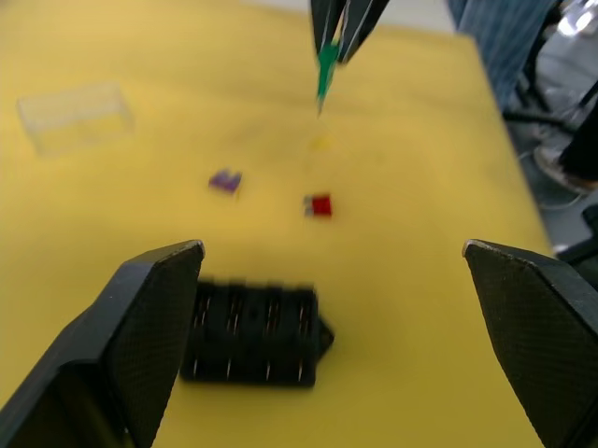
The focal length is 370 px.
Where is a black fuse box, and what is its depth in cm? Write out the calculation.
Position in the image: (254, 335)
Edges: (254, 383), (261, 288)
Apparent size = sqrt((261 - 254)**2 + (383 - 288)**2) = 95 px
True size ~ 4.3 cm
Distance = focal length * true size / apparent size = 370 * 4.3 / 95 = 16.7 cm
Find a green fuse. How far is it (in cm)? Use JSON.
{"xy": [327, 51], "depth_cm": 11.7}
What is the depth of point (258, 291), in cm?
17.6
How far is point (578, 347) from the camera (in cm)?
6.1
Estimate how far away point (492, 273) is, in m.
0.085
